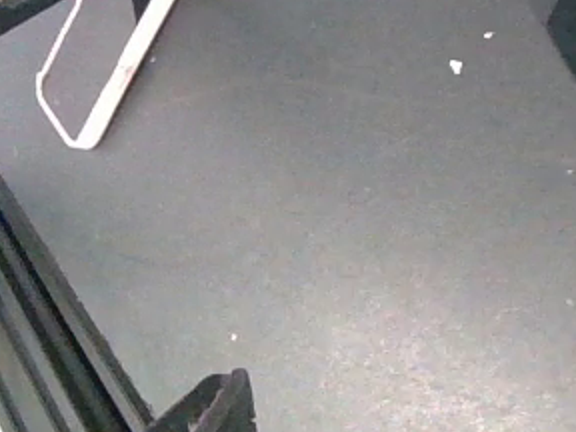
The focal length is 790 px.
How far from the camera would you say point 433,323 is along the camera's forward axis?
0.295 meters

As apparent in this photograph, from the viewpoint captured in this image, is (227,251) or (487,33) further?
(227,251)

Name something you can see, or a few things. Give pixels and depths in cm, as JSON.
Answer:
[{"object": "cased phone", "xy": [123, 19], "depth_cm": 46.2}]

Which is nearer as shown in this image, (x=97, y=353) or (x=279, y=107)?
(x=279, y=107)

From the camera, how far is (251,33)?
0.395 metres

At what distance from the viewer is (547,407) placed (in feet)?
0.847

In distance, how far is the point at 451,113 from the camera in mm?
301

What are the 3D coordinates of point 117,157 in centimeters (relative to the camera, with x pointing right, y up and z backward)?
(-9.6, 3.5, -46.5)

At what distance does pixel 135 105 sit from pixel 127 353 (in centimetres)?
13.8

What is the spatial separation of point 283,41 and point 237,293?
0.398ft

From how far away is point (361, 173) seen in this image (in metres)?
0.330

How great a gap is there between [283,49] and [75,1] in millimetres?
215

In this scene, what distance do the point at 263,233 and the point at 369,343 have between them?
0.081 m

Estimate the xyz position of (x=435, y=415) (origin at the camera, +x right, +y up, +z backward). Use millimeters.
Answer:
(54, -73, -290)

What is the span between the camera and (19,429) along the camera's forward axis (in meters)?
0.494

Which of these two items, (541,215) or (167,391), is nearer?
(541,215)

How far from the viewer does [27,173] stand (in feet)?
1.774

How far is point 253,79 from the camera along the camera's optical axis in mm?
389
